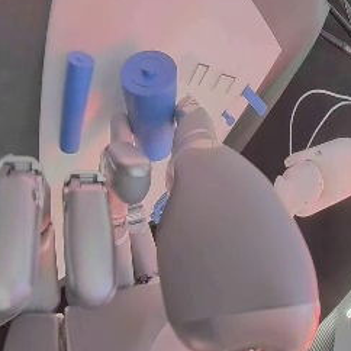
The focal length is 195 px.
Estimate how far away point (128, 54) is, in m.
0.12
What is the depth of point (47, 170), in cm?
12.9
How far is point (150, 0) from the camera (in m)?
0.10
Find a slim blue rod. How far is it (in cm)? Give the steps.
Pixel: (78, 102)
Endpoints: (70, 153), (81, 52)
Apparent size = √((81 − 70)² + (153 − 52)²) = 102 px
True size ≈ 4.9 cm
Distance = focal length × true size ÷ apparent size = 195 × 4.9 ÷ 102 = 9.4 cm
